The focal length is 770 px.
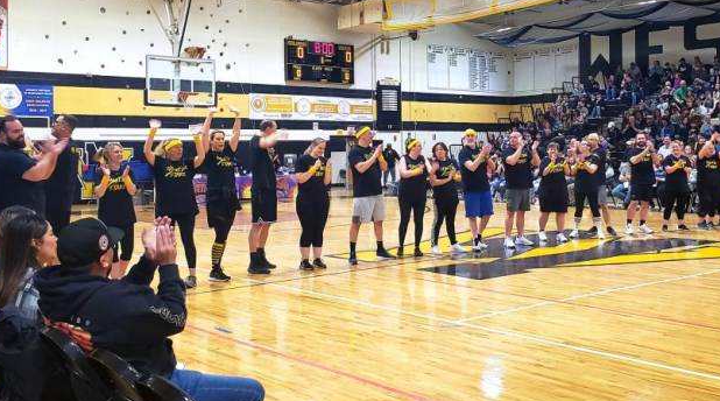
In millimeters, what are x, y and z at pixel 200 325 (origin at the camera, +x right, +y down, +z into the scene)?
(-1283, 1011, 6300)

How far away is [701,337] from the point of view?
5620 millimetres

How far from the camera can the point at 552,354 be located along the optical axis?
522 cm

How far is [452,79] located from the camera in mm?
27514

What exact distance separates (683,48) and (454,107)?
25.5 feet

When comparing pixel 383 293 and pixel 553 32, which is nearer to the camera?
pixel 383 293

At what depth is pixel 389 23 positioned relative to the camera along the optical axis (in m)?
22.2

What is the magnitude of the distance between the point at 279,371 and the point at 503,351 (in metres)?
1.56

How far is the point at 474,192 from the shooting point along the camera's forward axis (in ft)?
33.6

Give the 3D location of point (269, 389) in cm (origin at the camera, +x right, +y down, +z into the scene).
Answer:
(-52, 110, 453)

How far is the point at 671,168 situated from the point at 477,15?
8304 mm

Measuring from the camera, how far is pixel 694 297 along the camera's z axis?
23.4 ft

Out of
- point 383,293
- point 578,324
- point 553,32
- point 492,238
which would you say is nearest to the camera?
point 578,324

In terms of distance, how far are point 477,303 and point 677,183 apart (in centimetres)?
673

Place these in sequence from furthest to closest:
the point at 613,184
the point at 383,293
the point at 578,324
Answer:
the point at 613,184
the point at 383,293
the point at 578,324

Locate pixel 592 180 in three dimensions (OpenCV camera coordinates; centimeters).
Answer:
(349, -31, 1155)

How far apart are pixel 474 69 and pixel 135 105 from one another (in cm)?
1286

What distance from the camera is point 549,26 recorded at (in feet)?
73.5

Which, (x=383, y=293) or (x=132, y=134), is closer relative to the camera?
(x=383, y=293)

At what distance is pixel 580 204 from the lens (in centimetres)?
1169

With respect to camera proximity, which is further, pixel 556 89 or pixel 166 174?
pixel 556 89

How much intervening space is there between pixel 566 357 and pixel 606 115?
20.0 m

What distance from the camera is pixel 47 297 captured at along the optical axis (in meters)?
2.82
